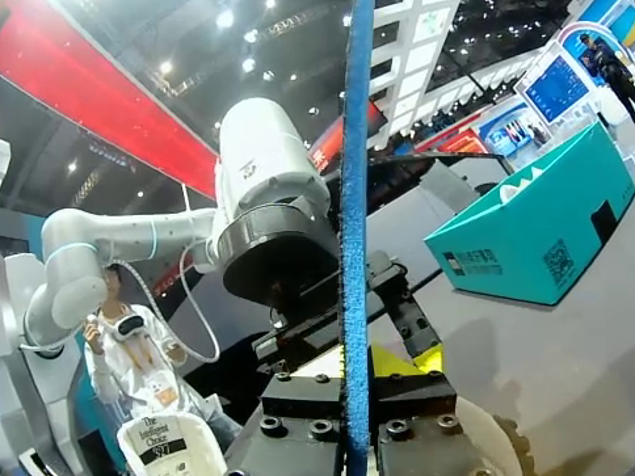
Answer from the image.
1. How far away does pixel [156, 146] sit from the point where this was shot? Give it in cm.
Around 482.5 cm.
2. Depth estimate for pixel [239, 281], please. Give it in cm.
Its depth is about 17.1 cm.
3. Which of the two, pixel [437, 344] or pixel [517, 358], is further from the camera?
Pixel [517, 358] is further.
